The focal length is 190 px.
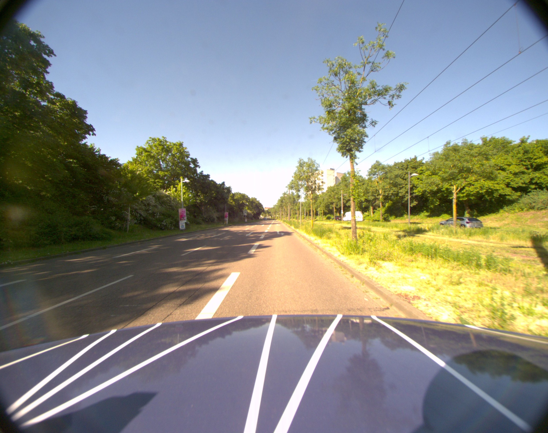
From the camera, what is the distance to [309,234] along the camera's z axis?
1311cm

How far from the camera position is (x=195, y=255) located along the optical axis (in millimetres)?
9107

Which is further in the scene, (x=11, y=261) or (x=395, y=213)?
(x=395, y=213)

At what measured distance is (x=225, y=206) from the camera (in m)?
49.6

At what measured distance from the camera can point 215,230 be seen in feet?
86.3

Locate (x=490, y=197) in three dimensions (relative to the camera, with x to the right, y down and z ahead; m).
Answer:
(27.07, -2.63, 24.22)

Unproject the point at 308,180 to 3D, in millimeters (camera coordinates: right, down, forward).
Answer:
(2566, -2909, 14541)

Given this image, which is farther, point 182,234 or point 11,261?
point 182,234

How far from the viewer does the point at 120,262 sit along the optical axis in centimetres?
807

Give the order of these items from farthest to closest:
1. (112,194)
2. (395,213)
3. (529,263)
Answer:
1. (395,213)
2. (112,194)
3. (529,263)

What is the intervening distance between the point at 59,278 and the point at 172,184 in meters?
27.9

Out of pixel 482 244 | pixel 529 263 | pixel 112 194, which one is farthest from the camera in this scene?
pixel 112 194

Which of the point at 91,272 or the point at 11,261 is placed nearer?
the point at 91,272

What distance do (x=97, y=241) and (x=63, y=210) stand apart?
9.06 feet

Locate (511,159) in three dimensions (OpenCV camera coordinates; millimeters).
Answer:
(32431, -8153, 26354)

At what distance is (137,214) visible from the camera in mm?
21109

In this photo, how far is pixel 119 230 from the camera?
17.6 m

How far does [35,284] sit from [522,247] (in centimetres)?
1738

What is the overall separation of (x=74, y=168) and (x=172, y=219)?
10.6 meters

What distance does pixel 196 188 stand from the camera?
39.8m

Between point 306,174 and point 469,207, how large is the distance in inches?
1144

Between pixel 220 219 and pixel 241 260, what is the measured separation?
44.7 metres

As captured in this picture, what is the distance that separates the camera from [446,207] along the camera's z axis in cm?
3375
